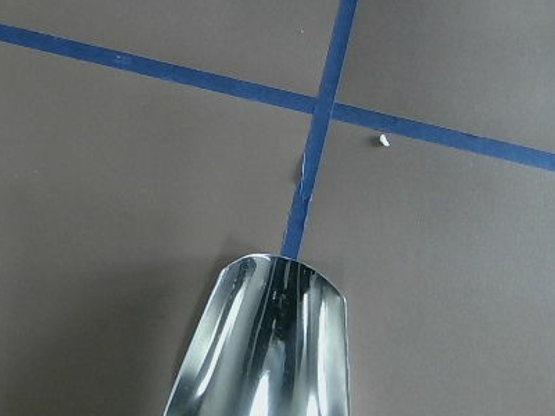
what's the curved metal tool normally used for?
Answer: scooping up loose stuff
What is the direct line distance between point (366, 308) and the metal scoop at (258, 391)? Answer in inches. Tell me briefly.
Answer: Looks like 3.1 inches.
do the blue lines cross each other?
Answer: yes, they do
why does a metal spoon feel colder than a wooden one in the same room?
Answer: metal conducts heat away from your hand faster than wood does.
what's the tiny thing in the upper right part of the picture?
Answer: a small white bit of something
